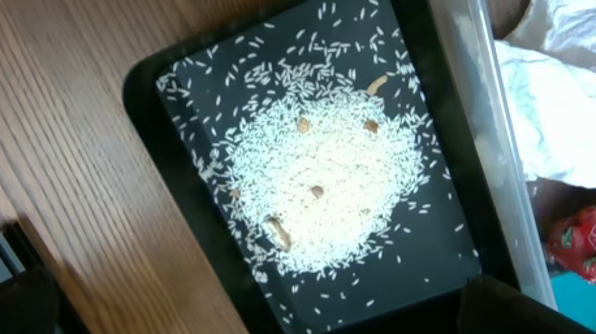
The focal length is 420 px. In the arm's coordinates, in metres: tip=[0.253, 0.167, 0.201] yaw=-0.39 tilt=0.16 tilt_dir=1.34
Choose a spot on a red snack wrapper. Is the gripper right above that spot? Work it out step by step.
Red snack wrapper: pixel (590, 237)
Spot straight below the gripper: (270, 98)
Gap right in the picture ≈ 0.215 m
Gap up in the picture ≈ -0.082 m
Picture right, in the arm's axes = (cos(yaw), sin(yaw)) = (cos(-0.39), sin(-0.39)) = (0.925, -0.380)
Picture up, in the arm's axes = (-sin(yaw), cos(yaw)) = (0.380, 0.925)
Move = gap right × picture right + gap up × picture up = 0.215 × (0.925, -0.380) + (-0.082) × (0.380, 0.925) = (0.168, -0.158) m
New position = tip + move = (0.253, 0.167) + (0.168, -0.158) = (0.421, 0.009) m
Length of the move = √(0.168² + (-0.158)²) = 0.231 m
Lined up (within 0.02 m)? 0.231 ≥ 0.02, so no
